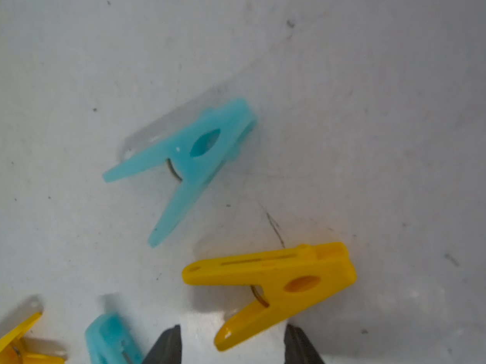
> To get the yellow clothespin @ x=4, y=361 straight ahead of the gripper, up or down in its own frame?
down
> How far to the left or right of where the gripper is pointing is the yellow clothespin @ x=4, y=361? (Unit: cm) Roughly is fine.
12 centimeters to the left
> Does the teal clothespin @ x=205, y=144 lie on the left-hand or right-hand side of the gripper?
left
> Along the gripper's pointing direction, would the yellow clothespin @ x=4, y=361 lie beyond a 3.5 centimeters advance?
no
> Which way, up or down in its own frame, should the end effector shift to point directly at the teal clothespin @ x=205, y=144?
up
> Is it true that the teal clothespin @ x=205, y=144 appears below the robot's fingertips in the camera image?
no
